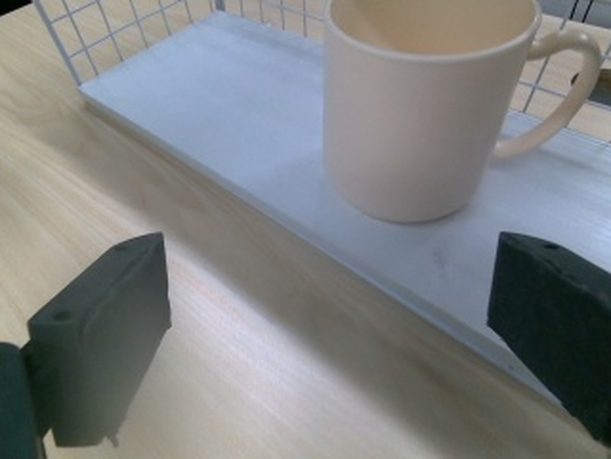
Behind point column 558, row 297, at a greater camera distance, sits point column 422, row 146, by 89 millimeters.
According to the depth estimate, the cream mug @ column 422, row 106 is 155 millimeters from the camera.
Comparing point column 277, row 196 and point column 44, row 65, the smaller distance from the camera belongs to point column 277, row 196.
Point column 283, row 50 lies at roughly 329 millimeters from the camera.
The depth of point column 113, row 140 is 295 millimeters.
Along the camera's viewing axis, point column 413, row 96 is 152 millimeters out.
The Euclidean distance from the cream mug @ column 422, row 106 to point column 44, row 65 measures 367 millimeters.
